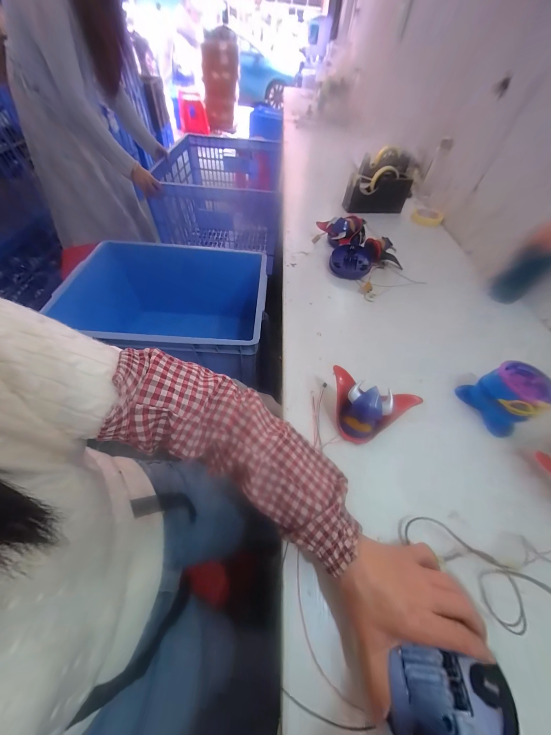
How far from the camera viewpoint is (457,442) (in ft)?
1.396

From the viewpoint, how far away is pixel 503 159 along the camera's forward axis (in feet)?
2.147

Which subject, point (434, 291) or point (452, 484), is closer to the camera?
point (452, 484)

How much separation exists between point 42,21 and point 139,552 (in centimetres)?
139.5

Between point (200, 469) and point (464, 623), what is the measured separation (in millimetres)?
416

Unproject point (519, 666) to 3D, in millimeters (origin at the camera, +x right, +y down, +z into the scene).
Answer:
(267, 327, 264)

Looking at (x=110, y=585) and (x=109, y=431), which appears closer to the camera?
(x=109, y=431)

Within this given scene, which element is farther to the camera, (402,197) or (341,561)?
(402,197)

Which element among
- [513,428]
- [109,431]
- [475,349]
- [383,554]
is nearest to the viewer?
[109,431]

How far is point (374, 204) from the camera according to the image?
0.839 m

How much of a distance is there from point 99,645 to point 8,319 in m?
0.308

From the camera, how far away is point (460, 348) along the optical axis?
52.7cm

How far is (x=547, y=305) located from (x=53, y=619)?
91.8cm

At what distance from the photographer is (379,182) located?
777 mm

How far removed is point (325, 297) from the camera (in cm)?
57.7

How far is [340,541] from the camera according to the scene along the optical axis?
0.763 ft

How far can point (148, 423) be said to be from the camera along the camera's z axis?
0.222 meters

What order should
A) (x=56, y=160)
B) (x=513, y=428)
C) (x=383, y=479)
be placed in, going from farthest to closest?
1. (x=56, y=160)
2. (x=383, y=479)
3. (x=513, y=428)

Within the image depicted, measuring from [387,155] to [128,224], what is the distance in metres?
1.214

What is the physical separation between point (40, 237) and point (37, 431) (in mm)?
1561

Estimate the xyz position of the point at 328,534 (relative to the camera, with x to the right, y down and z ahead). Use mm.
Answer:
(52, 162, 234)

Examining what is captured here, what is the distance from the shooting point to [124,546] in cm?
28.1

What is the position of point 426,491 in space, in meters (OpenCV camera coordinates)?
(0.271, 0.221, 0.431)
